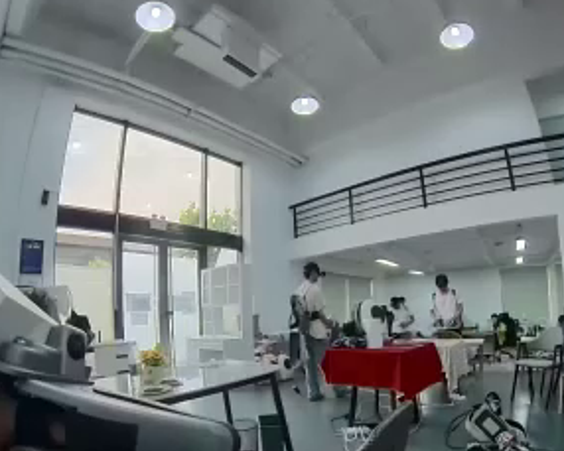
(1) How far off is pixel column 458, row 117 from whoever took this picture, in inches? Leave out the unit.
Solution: 199.3
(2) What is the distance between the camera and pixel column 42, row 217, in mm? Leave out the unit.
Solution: 3515
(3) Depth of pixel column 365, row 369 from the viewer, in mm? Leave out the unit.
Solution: 2011
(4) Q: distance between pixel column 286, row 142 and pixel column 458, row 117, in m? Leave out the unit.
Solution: 3.698
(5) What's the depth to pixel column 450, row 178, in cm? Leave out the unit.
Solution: 494.6
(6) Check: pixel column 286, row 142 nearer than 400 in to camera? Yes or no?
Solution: Yes
